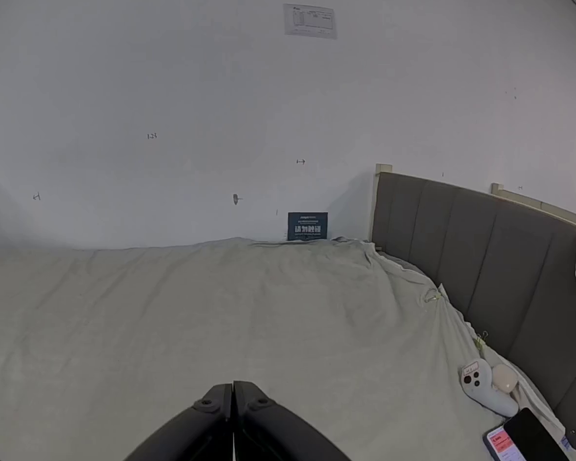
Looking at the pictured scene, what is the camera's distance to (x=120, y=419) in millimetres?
292

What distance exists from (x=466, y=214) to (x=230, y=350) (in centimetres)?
63.4

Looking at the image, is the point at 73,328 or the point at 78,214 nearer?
the point at 73,328

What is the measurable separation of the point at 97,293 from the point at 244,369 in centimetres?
50.3

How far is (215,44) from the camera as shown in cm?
97.1

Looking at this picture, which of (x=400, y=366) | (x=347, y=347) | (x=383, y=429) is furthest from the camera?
(x=347, y=347)

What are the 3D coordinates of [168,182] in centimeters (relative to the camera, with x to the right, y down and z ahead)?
(-49.2, -21.2, 108.3)

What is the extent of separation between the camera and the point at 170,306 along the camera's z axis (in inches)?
23.87

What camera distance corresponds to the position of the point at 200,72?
992mm

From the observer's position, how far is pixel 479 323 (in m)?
0.521

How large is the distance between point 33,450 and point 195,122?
1.147 m

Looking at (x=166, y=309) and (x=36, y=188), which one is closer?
(x=166, y=309)

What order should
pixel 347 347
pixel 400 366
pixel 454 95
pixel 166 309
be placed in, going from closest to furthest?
1. pixel 400 366
2. pixel 347 347
3. pixel 166 309
4. pixel 454 95

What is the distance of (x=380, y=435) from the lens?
12.39 inches

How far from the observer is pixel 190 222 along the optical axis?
44.93 inches

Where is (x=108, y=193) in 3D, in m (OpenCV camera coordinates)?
(-0.773, -0.184, 1.038)

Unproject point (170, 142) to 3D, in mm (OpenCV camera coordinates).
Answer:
(-470, -377, 1044)

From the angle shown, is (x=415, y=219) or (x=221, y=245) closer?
(x=415, y=219)

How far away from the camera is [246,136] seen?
109.9 centimetres

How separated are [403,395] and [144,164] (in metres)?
1.171

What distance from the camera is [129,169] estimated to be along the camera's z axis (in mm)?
1034

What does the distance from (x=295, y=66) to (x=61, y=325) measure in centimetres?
122.1

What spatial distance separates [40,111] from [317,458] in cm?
152.7
